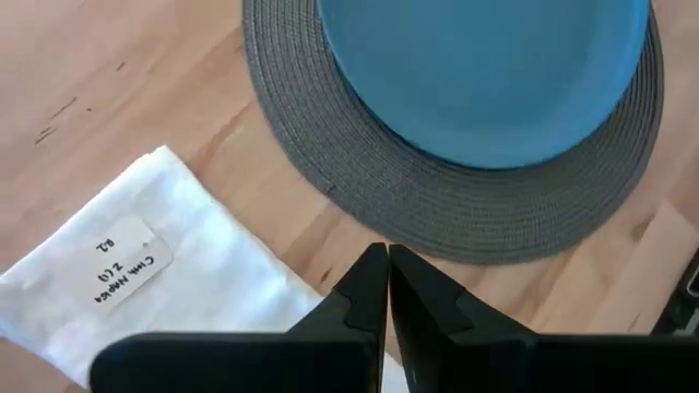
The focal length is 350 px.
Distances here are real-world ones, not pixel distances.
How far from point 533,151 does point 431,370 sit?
269 mm

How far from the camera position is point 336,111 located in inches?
10.28

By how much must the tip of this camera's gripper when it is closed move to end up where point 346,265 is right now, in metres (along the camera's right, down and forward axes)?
(-0.014, 0.028, 0.141)

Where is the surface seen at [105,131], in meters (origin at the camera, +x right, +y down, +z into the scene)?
(-0.159, -0.044, 0.226)

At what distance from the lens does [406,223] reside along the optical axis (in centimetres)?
26.4

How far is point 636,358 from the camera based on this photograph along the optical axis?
34 millimetres

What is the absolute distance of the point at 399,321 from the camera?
3.50 inches

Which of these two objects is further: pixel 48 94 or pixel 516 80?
pixel 516 80

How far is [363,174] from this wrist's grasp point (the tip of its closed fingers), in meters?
0.156

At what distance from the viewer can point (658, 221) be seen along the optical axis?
0.315 m

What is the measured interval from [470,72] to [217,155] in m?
0.206

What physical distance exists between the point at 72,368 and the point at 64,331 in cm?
2.2

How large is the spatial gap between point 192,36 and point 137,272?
16.3 centimetres

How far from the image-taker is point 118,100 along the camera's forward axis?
0.754 feet

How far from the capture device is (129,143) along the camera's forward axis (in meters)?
0.228

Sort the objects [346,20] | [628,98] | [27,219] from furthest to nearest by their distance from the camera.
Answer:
[628,98] > [346,20] > [27,219]

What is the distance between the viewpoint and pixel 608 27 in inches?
11.80

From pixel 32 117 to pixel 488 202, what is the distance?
32.0cm

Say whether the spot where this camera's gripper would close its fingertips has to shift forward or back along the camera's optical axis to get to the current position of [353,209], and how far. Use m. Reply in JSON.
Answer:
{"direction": "forward", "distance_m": 0.146}

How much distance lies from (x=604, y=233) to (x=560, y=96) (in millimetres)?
123

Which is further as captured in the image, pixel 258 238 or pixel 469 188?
pixel 469 188

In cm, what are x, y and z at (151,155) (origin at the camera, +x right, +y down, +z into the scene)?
(-12.9, -2.8, 22.6)

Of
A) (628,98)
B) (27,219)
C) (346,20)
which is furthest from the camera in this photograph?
(628,98)

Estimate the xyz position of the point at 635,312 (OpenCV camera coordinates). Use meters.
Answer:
(0.243, 0.097, 0.300)

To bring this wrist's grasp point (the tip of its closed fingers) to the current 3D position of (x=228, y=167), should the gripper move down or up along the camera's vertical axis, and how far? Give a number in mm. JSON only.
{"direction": "up", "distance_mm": 41}

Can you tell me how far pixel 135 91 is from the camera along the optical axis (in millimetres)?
233
